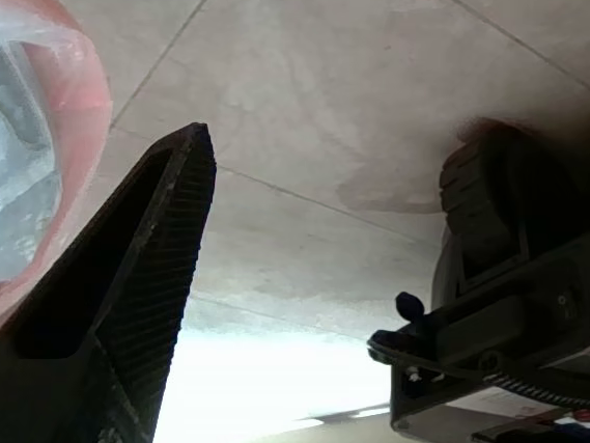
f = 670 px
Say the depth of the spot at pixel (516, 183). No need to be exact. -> 22 inches
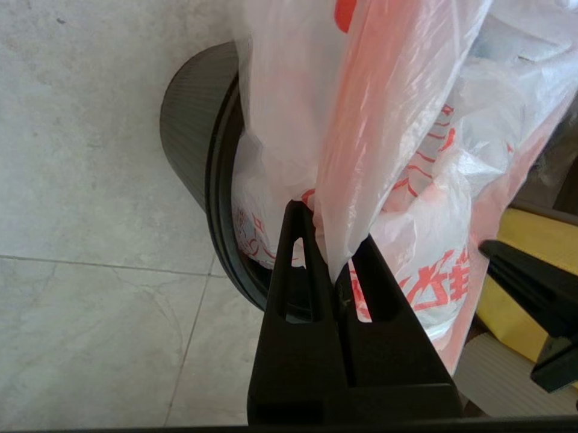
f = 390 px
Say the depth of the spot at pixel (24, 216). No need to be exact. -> 16 inches
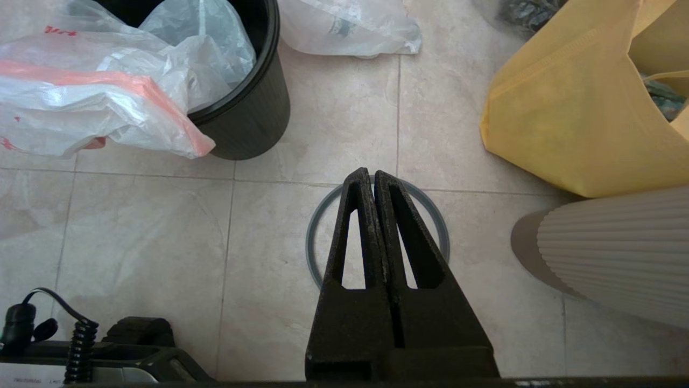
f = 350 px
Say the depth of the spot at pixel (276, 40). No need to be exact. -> 15 inches
